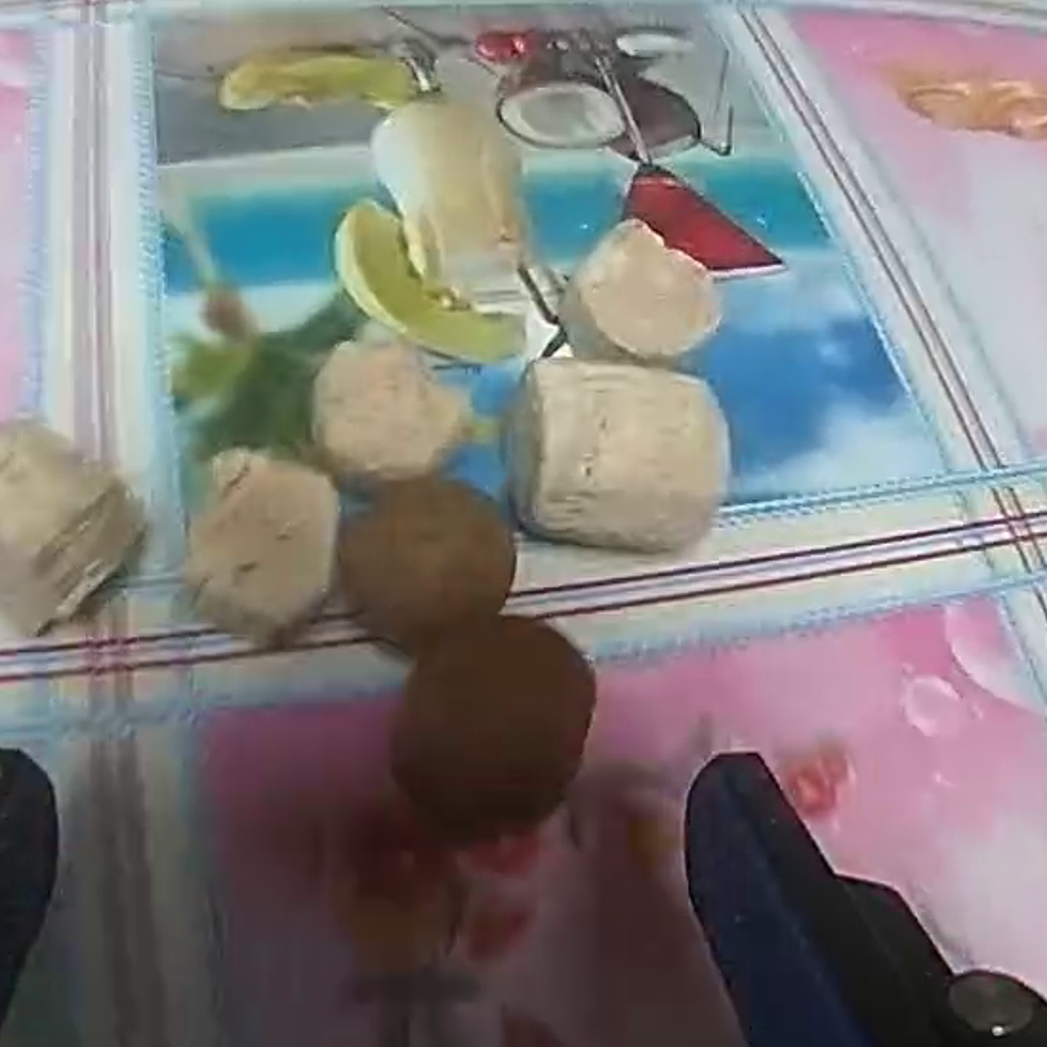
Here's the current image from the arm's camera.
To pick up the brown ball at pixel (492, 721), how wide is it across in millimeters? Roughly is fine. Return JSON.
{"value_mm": 22}

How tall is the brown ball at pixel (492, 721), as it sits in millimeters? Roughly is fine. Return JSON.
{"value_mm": 21}

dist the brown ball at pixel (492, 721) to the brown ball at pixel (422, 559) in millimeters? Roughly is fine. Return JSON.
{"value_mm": 24}

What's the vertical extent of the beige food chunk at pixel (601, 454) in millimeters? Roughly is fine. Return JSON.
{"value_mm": 22}

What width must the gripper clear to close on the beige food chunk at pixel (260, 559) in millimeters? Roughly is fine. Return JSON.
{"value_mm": 19}

